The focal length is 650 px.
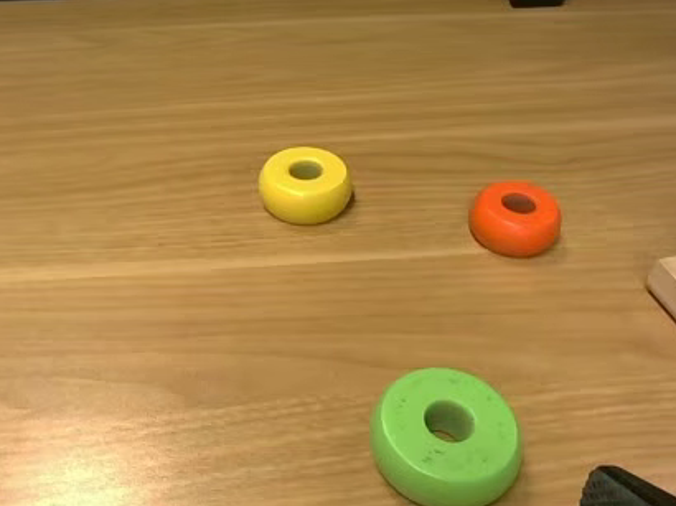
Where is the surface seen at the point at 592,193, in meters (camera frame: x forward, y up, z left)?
(0.374, 0.032, -0.139)

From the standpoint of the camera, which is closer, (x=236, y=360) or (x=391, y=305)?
(x=236, y=360)

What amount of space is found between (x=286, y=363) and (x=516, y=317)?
0.350ft

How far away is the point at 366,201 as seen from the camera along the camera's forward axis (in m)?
0.354

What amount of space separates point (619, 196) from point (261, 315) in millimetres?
215

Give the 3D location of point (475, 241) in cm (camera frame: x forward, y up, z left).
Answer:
(33.4, 0.5, -6.8)

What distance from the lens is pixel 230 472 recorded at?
226 mm

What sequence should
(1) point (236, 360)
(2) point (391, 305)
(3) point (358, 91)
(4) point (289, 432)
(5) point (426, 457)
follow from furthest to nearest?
(3) point (358, 91) > (2) point (391, 305) > (1) point (236, 360) > (4) point (289, 432) > (5) point (426, 457)

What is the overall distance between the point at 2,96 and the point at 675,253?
41.3 cm

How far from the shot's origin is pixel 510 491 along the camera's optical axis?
23.0 centimetres

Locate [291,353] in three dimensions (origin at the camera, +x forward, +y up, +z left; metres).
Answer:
(0.270, -0.042, 0.020)

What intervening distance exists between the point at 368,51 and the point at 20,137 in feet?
0.840

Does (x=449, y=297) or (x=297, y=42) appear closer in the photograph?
(x=449, y=297)

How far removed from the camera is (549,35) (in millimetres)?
535

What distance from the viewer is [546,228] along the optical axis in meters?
0.319

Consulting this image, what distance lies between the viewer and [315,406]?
0.823 feet

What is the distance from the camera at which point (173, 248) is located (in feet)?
1.031

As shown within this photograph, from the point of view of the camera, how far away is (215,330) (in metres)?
0.276

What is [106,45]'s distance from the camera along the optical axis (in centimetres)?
48.1

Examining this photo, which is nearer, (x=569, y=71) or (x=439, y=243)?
(x=439, y=243)

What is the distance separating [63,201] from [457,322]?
213mm

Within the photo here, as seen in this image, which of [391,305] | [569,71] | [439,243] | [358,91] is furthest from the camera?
[569,71]

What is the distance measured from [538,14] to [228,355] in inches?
17.31
